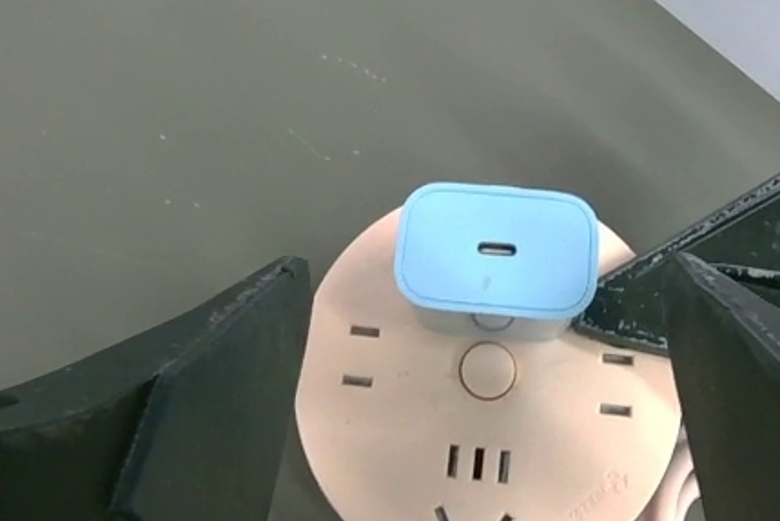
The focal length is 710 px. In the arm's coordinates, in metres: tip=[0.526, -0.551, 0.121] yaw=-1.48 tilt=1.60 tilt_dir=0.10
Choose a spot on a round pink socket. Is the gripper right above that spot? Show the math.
Round pink socket: pixel (490, 471)
Where the gripper would land: (483, 272)
Offset right in the picture ≈ 0.018 m
Offset up in the picture ≈ -0.026 m
Picture right, in the arm's axes = (cos(yaw), sin(yaw)) = (cos(-1.48), sin(-1.48)) = (0.091, -0.996)
Picture up, in the arm's axes = (-sin(yaw), cos(yaw)) = (0.996, 0.091)
Move = offset right * picture right + offset up * picture up = 0.018 * (0.091, -0.996) + (-0.026) * (0.996, 0.091) = (-0.024, -0.020) m
Goal = tip + move = (0.526, -0.551) + (-0.024, -0.020) = (0.502, -0.571) m
Length of the move = sqrt((-0.024)^2 + (-0.020)^2) = 0.031 m
Lined up (within 0.02 m)? 0.031 >= 0.02, so no
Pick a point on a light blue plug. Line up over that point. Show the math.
Light blue plug: pixel (494, 253)
Where the gripper would land: (483, 272)
Offset right in the picture ≈ 0.002 m
Offset up in the picture ≈ 0.005 m
Picture right, in the arm's axes = (cos(yaw), sin(yaw)) = (cos(-1.48), sin(-1.48)) = (0.091, -0.996)
Picture up, in the arm's axes = (-sin(yaw), cos(yaw)) = (0.996, 0.091)
Move = offset right * picture right + offset up * picture up = 0.002 * (0.091, -0.996) + 0.005 * (0.996, 0.091) = (0.005, -0.002) m
Goal = tip + move = (0.526, -0.551) + (0.005, -0.002) = (0.531, -0.553) m
Length of the move = sqrt(0.005^2 + (-0.002)^2) = 0.005 m
Lined up before the move (within 0.02 m)? 0.005 < 0.02, so yes
